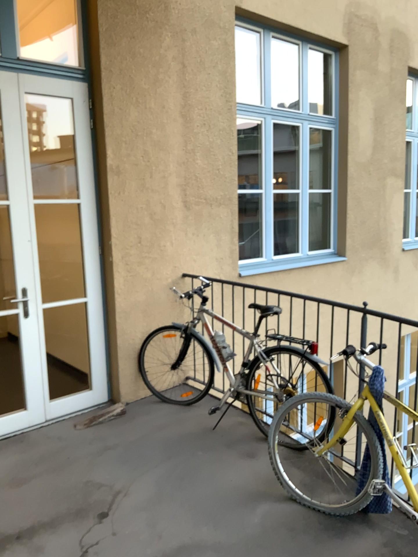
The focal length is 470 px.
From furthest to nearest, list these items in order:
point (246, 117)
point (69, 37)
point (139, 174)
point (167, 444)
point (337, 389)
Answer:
point (246, 117), point (69, 37), point (139, 174), point (167, 444), point (337, 389)

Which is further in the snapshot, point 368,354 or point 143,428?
point 143,428

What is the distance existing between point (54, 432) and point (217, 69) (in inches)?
132

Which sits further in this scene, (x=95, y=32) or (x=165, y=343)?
(x=165, y=343)

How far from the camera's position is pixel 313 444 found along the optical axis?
8.31 ft

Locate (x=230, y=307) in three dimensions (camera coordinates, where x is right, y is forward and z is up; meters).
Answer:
(0.21, 4.28, -0.32)

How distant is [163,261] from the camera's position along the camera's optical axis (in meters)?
4.06

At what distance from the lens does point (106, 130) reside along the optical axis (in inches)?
142

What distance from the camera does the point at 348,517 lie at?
2.40 m

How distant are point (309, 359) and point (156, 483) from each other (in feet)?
3.90

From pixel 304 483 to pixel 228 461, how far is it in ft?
1.69

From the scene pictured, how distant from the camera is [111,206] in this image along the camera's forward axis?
3.69 metres

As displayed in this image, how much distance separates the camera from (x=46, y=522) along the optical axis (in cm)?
244

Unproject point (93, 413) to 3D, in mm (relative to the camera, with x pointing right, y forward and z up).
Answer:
(-910, 3715, -1122)

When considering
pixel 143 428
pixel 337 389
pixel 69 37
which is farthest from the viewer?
pixel 69 37

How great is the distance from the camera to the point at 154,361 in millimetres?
4066

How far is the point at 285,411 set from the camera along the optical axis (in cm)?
270

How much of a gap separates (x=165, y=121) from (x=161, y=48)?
0.58m

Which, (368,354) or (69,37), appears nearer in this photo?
(368,354)

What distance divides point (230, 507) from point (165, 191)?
2516 mm

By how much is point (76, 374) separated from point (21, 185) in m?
1.82

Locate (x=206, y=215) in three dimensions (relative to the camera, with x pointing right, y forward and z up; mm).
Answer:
(-12, 4336, 529)

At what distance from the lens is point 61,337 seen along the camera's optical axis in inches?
177
